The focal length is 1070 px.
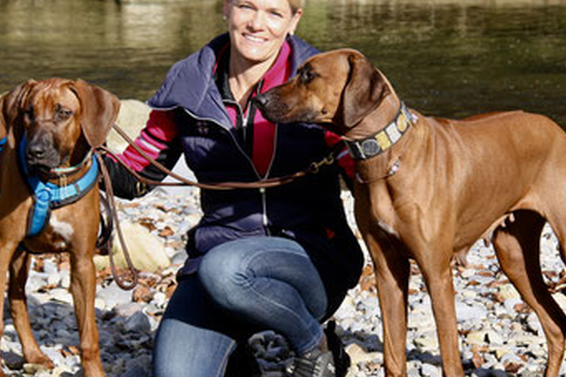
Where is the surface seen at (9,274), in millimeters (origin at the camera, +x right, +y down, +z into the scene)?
(-1180, 372, 4620)

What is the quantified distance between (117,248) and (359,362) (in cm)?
172

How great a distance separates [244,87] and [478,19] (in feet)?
44.7

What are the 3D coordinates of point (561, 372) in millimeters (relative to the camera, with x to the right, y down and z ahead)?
(1137, 750, 4438)

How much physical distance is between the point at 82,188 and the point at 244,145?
71cm

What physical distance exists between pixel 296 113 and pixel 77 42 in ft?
40.6

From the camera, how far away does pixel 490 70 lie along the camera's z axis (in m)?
13.0

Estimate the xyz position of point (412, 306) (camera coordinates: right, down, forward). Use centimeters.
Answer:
(63, 57, 523)

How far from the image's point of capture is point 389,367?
3.91m

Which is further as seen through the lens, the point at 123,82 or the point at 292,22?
the point at 123,82

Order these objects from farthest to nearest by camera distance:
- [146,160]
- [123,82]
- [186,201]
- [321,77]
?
[123,82]
[186,201]
[146,160]
[321,77]

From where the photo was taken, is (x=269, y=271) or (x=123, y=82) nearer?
(x=269, y=271)

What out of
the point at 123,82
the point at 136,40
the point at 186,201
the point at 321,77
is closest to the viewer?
the point at 321,77

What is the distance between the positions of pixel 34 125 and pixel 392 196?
4.12 ft

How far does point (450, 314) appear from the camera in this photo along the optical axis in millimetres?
3741

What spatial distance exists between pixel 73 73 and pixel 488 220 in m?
9.93

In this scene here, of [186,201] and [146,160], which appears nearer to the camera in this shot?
[146,160]

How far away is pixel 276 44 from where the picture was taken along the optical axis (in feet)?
13.7

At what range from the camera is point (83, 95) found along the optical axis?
3.77 meters

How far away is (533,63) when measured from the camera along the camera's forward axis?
13.3 metres

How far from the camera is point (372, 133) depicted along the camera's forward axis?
11.9 ft

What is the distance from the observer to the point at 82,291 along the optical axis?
3.94 metres

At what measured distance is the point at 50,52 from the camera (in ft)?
48.2
